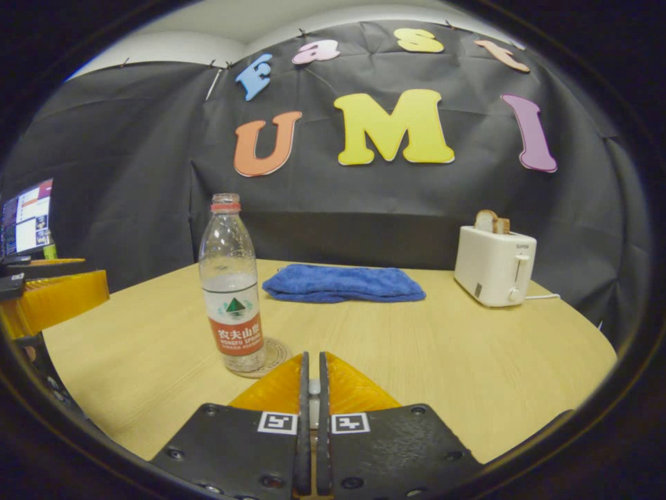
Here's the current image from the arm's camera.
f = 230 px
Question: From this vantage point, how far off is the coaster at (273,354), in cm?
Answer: 26.4 centimeters.

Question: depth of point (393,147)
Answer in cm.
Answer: 66.6 centimeters.

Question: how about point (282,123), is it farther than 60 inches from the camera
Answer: No.

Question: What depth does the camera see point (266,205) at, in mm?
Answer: 854 millimeters.

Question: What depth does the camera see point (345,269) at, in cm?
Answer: 59.5 centimeters.

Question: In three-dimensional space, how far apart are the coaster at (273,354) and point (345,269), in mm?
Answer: 363 millimeters.

